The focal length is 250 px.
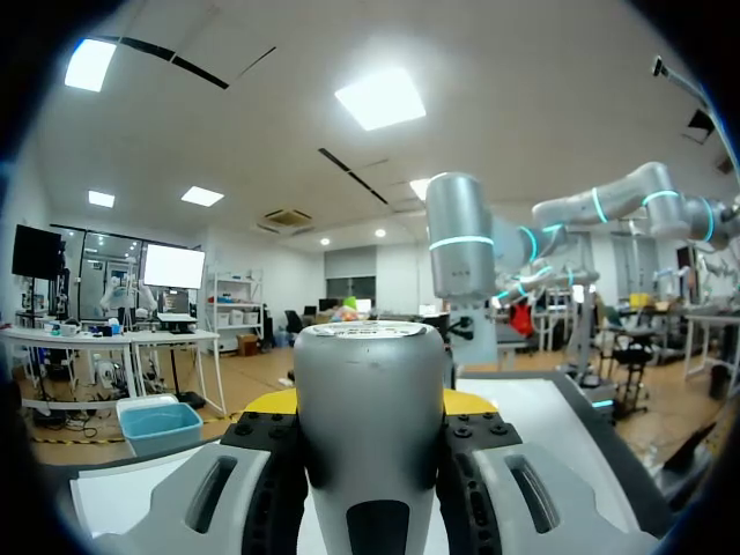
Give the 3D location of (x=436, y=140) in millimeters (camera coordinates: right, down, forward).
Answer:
(629, -1509, 2161)

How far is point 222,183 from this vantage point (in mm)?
2669

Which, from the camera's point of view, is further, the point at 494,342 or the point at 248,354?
the point at 248,354

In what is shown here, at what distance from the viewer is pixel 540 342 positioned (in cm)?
381.4

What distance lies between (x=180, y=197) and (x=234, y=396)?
3054 mm

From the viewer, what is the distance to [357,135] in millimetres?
2121

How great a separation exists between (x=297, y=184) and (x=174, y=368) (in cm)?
272.1

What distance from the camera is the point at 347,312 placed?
2.419m

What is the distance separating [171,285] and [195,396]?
110.5 centimetres

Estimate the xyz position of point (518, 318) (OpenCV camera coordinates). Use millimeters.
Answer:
(2590, 589, 3883)

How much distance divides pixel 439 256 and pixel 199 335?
2009mm

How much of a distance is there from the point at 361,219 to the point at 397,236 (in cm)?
109.6

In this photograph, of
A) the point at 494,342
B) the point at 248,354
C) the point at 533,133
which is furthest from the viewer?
the point at 248,354

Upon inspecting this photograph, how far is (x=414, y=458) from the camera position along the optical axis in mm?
65

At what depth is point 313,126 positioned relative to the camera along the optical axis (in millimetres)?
1921

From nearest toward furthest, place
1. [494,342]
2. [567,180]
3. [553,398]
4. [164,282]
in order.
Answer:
[494,342] → [553,398] → [164,282] → [567,180]

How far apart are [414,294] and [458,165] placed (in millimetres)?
3089

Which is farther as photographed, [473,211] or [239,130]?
[239,130]

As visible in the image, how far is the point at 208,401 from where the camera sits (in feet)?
5.658

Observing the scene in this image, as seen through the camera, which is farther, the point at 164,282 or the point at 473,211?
the point at 164,282

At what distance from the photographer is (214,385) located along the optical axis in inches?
88.69

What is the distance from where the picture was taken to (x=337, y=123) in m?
1.898

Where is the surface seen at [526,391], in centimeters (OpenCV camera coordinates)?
(39.7, 27.7, 51.2)
